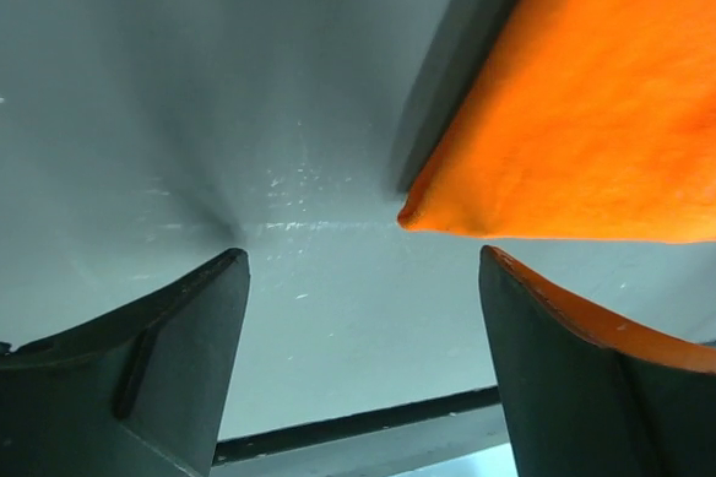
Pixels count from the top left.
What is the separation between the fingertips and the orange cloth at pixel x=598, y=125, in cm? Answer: Estimated at 8.1cm.
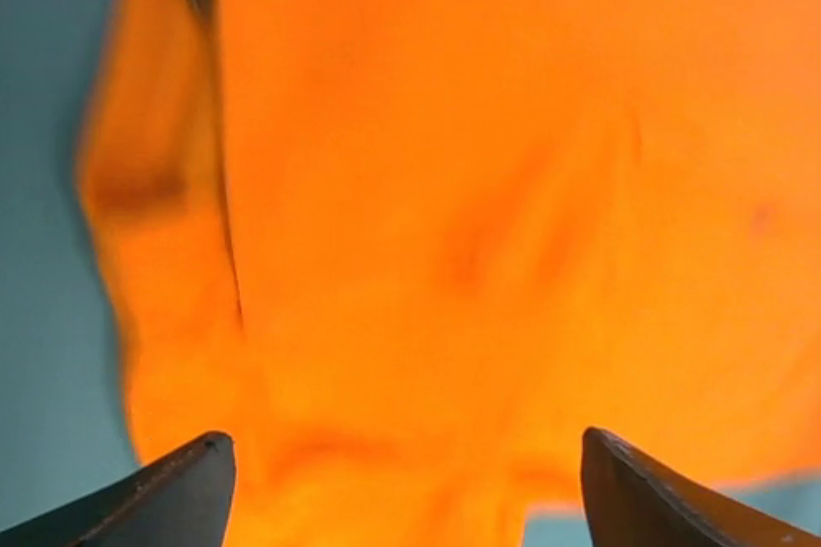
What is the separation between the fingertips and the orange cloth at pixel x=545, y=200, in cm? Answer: Estimated at 16.3cm.
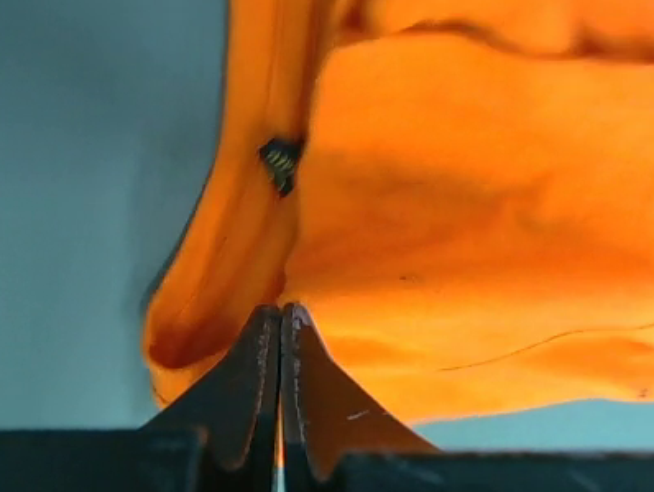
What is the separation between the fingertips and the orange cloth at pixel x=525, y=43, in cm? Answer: Estimated at 10.4cm.
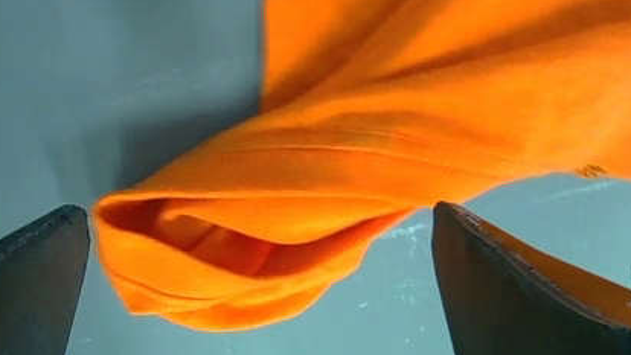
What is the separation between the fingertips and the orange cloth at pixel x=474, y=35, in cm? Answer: Estimated at 8.7cm.
